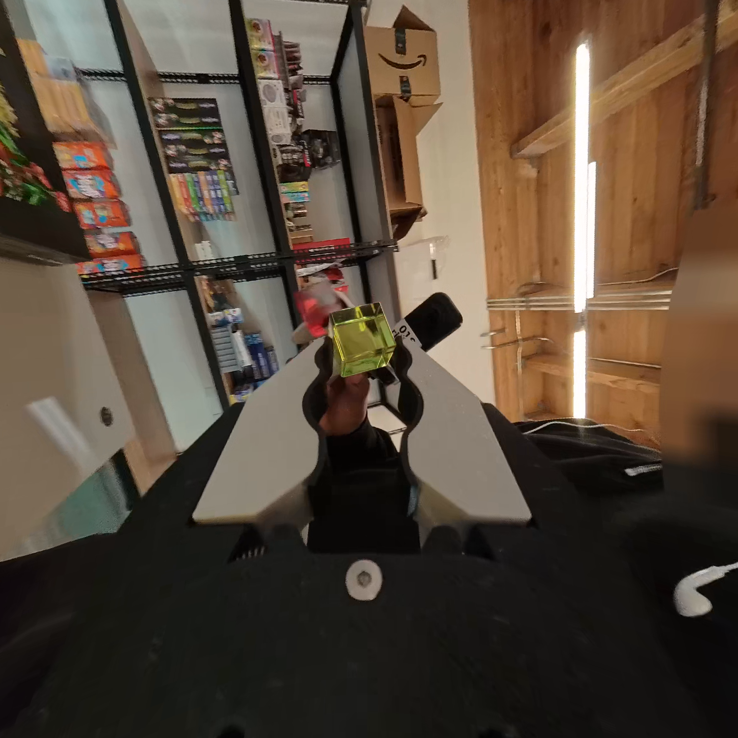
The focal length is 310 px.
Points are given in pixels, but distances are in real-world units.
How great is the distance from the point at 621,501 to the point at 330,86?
9.412 ft

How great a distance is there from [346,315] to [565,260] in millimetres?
3195

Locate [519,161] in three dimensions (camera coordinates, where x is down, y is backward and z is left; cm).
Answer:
(-179.8, -268.0, -130.6)

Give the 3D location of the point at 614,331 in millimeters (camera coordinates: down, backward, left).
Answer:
(-295, -2441, -1932)

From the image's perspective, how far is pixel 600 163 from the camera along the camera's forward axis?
226.5 centimetres

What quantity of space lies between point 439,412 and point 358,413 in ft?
0.757

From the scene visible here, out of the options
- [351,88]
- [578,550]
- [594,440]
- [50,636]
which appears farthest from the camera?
[351,88]

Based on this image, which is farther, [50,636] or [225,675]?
[50,636]

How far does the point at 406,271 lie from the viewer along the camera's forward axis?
2.049 meters

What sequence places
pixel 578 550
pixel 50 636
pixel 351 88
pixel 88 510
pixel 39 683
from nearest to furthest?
pixel 578 550
pixel 39 683
pixel 50 636
pixel 88 510
pixel 351 88

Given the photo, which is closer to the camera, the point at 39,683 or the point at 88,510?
the point at 39,683

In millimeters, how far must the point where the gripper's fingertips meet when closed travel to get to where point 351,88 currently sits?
2458

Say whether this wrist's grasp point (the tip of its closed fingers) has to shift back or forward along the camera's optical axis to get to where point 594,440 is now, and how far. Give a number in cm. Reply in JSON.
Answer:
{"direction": "forward", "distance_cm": 22.7}

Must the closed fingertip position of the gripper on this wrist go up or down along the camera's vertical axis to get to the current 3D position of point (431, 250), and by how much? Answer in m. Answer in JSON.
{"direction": "up", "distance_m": 0.772}

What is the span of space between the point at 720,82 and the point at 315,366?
2.859 meters

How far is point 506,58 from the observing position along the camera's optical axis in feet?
8.160

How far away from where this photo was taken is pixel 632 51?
196.0cm

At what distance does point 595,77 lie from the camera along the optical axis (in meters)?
2.177

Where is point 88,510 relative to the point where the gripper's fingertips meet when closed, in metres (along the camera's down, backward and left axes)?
(0.669, -1.283, 1.302)

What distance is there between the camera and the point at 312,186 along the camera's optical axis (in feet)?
7.423

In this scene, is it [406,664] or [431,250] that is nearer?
[406,664]

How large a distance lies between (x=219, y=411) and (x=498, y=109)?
3.300 meters

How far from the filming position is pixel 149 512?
6.4 cm

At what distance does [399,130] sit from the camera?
1.803m

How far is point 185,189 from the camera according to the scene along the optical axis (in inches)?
62.48

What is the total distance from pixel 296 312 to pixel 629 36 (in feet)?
8.947

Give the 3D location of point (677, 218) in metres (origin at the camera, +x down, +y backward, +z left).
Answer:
(-0.927, -1.912, -1.905)
